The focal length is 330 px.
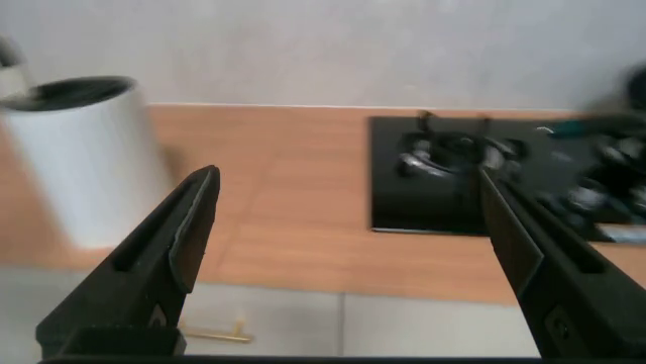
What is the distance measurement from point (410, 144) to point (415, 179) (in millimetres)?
121

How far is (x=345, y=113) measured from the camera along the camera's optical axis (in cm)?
83.4

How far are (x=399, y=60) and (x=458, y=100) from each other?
19.7cm

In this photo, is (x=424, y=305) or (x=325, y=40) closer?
(x=424, y=305)

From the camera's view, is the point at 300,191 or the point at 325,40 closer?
the point at 300,191

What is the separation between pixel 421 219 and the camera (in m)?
0.492

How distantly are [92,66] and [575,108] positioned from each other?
4.305ft

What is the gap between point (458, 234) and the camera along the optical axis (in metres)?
0.466

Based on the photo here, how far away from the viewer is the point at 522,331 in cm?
45.3

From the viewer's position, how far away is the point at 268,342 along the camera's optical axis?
0.533 m

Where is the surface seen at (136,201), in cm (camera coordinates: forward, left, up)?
(44.3, 25.1, -2.6)

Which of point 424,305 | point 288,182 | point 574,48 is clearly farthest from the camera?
point 574,48

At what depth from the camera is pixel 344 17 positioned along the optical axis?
2.558 feet

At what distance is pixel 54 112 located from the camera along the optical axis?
34.7 cm

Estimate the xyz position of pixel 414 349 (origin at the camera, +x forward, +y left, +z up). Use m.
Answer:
(0.505, -0.140, -0.256)

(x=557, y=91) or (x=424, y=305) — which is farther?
(x=557, y=91)

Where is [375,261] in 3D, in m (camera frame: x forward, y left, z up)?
(0.431, -0.069, -0.103)

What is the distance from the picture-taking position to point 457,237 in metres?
0.462

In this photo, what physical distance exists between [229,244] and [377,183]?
26.3 cm

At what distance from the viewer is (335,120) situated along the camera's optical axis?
2.621ft

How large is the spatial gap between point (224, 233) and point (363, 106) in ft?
1.795

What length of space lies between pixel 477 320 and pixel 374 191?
235 millimetres

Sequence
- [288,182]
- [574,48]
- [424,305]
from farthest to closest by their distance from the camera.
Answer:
[574,48] > [288,182] > [424,305]
